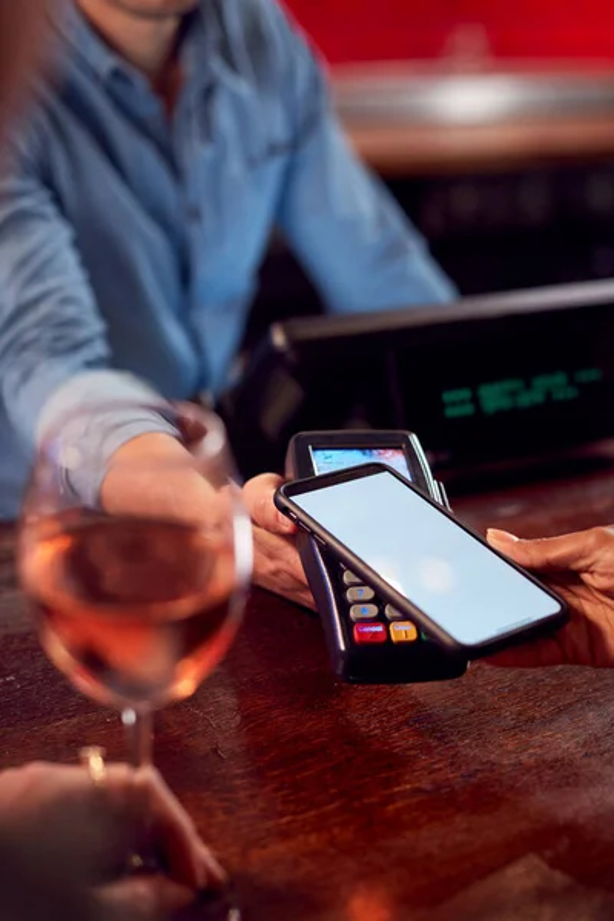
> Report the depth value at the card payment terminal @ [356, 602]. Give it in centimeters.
79.7 centimeters
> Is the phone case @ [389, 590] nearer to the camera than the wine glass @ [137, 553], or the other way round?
the wine glass
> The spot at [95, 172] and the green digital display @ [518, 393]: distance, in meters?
0.434 meters
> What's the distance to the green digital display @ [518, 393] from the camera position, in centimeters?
109.8 centimeters
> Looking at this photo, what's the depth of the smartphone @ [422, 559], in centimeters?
79.8 centimeters
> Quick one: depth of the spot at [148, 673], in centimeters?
63.2 centimeters
